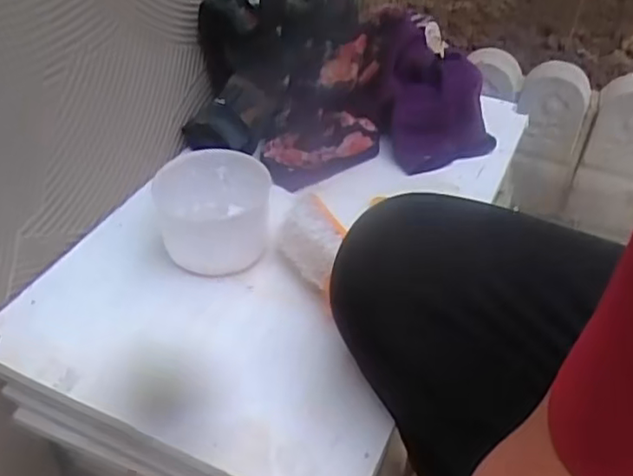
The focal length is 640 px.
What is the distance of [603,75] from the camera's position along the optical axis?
1345 millimetres

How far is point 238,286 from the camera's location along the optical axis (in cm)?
58.6

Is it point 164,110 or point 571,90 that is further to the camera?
point 571,90

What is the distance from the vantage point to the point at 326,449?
1.543 ft

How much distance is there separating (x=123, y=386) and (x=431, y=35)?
484mm

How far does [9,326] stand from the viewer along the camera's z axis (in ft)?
1.785

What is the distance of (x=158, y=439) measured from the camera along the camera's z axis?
47.1cm

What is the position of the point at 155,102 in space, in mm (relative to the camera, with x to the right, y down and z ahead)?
(-177, -148, 706)

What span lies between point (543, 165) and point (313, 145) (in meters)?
0.408

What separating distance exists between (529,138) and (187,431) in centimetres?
66.1

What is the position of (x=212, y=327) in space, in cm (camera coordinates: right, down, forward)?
(-8.9, 7.5, 54.5)

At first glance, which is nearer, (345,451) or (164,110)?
(345,451)

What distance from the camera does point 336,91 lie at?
784mm

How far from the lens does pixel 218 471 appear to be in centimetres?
45.9

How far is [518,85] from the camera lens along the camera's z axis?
0.930 m

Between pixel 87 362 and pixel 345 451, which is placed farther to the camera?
pixel 87 362

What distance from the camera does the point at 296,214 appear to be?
0.595m

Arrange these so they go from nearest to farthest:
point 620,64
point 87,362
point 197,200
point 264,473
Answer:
1. point 264,473
2. point 87,362
3. point 197,200
4. point 620,64

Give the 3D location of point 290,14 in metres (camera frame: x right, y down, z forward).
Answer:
(-0.030, -0.253, 0.728)

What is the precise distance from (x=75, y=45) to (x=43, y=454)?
38.4cm

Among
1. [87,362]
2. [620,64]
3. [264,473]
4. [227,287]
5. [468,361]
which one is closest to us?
[468,361]

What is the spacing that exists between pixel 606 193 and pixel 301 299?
56.6 centimetres

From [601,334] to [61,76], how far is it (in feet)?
1.742
